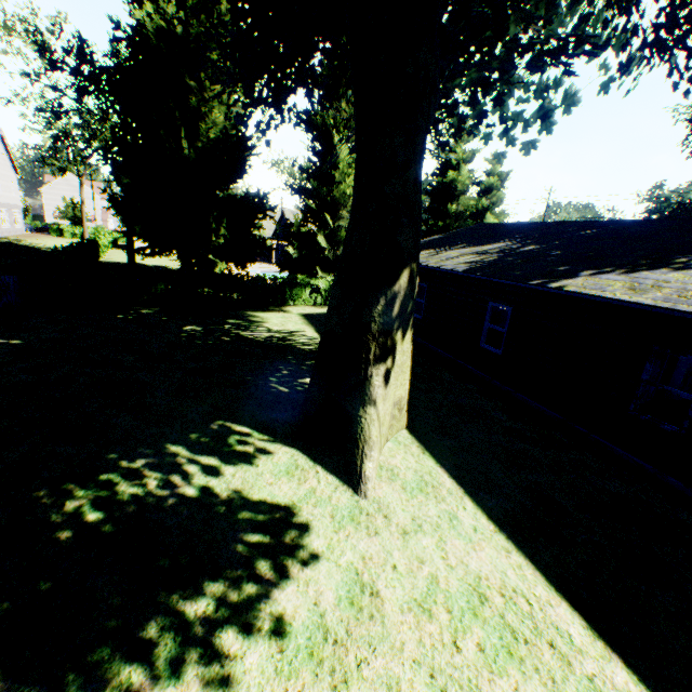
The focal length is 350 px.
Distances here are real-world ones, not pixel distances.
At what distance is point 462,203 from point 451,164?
300cm

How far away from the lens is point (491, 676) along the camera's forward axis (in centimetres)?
357

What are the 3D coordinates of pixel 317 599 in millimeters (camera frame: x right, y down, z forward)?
(-344, 3046, 4156)

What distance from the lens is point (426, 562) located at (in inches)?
189

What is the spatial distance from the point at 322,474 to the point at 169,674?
341 centimetres

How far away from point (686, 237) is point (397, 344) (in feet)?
29.1

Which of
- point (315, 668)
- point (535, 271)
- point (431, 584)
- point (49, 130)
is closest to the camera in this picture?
point (315, 668)

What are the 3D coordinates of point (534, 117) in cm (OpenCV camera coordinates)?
(628, -761, 1152)

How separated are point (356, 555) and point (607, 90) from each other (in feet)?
49.7

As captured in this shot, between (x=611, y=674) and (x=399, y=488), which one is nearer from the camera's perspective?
(x=611, y=674)

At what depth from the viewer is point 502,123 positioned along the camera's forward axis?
11562mm

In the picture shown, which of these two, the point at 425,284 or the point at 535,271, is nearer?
the point at 535,271

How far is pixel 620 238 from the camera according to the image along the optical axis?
1053cm

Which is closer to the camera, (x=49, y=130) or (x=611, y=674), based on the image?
(x=611, y=674)

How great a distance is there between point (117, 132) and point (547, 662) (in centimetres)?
3140

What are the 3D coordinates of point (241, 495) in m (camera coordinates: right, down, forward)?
(-1.71, 2.45, 5.66)

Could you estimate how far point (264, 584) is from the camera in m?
4.27

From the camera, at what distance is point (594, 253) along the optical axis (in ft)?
31.9

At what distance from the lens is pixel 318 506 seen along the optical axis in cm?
561

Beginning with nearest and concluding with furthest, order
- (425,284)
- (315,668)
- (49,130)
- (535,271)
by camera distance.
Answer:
(315,668) → (535,271) → (425,284) → (49,130)

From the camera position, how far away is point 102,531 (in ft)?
15.6

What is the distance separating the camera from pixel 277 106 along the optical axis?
972cm

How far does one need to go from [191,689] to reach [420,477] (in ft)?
14.6
